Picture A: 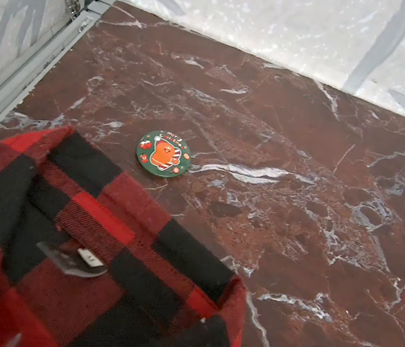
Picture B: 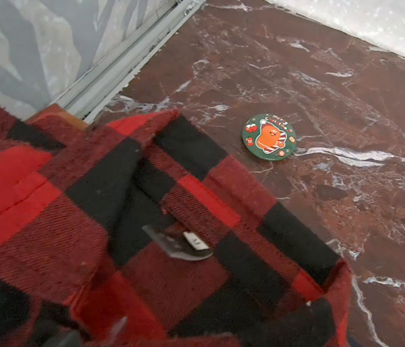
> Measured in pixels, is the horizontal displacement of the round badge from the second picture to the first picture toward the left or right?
Left.
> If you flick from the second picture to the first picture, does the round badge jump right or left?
Left.
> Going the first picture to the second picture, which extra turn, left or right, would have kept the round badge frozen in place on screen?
Right.
